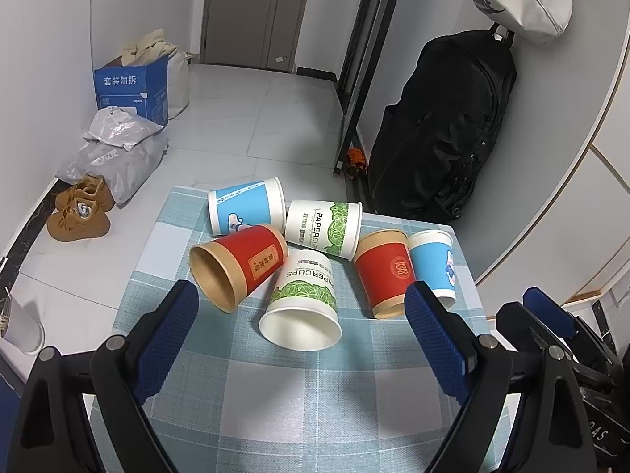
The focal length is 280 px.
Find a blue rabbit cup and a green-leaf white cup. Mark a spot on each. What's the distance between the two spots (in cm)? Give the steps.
Blue rabbit cup: at (433, 265), depth ≈ 26.7 cm
Green-leaf white cup: at (303, 301), depth ≈ 20.4 cm
Difference across the image ≈ 14.0 cm
Depth difference = 26.7 − 20.4 = 6.3 cm
Distance = √(difference across the image² + depth difference²) = √(14.0² + 6.3²) = 15.4 cm
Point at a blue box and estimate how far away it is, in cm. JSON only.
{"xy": [131, 90], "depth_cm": 87.8}
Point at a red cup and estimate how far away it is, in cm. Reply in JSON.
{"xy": [384, 272], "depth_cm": 25.4}
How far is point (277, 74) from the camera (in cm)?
202.2
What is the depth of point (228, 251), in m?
0.222
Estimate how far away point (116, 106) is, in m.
0.904
